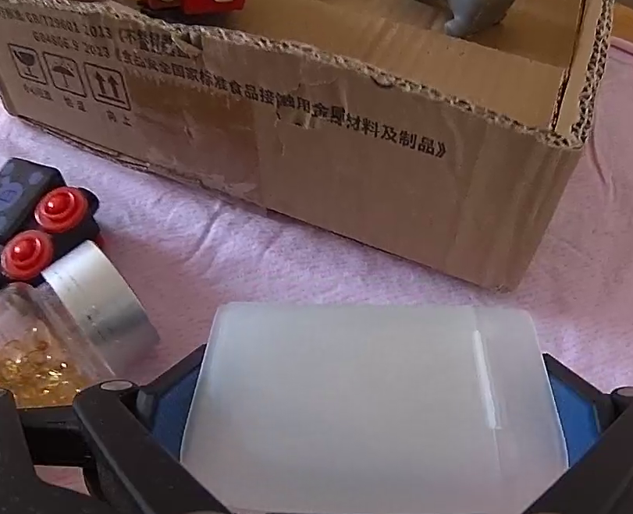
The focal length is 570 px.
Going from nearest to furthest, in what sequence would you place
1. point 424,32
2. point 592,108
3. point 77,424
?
point 77,424 → point 592,108 → point 424,32

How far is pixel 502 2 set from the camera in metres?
0.255

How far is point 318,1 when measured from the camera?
29.1 cm

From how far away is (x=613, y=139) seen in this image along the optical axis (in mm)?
255

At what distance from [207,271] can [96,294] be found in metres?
0.056

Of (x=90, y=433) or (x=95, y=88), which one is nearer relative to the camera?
(x=90, y=433)

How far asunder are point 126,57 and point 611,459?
0.185 metres

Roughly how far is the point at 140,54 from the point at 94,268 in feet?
0.240

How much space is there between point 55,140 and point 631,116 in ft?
0.943

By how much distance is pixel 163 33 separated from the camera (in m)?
0.171

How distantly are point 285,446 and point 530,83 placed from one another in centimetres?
20.8

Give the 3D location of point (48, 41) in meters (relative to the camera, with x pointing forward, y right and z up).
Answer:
(0.197, -0.106, 0.081)

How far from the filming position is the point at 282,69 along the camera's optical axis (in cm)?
16.1

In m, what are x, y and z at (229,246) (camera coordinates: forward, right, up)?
(0.214, -0.032, 0.004)

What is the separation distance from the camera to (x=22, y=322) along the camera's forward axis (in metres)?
0.152

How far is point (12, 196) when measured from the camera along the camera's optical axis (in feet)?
0.635

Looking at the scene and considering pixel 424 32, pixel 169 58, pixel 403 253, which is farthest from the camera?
pixel 424 32

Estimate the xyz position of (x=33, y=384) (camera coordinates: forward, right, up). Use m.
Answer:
(0.153, -0.083, -0.038)

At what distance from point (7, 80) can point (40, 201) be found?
0.084 metres

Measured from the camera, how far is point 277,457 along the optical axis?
0.331 ft

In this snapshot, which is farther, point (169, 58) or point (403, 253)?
point (403, 253)

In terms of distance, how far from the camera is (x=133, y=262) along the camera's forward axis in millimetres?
211

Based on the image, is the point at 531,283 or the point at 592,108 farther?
the point at 531,283
